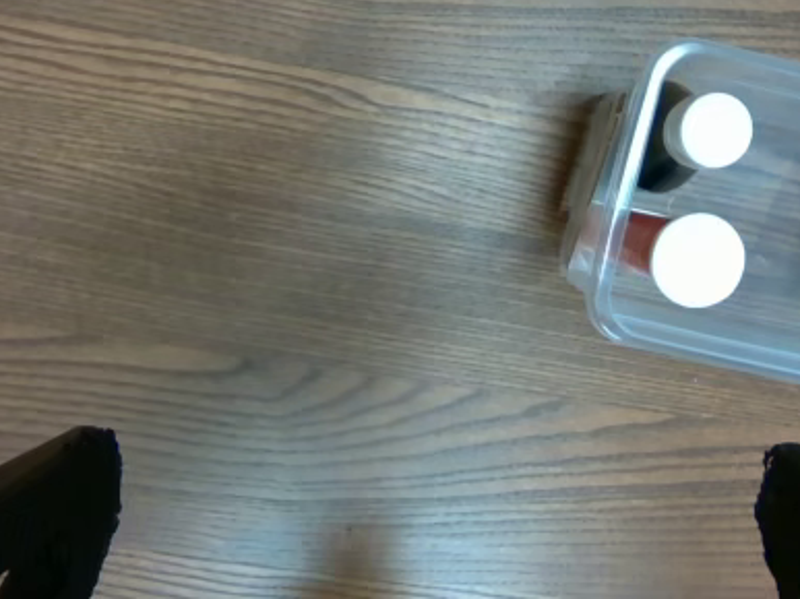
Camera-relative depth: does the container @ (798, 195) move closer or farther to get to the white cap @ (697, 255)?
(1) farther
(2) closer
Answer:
(2) closer
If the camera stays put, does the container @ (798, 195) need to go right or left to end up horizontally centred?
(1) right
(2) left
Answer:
(2) left
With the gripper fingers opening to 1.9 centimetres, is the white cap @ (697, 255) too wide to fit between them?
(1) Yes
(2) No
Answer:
(1) Yes
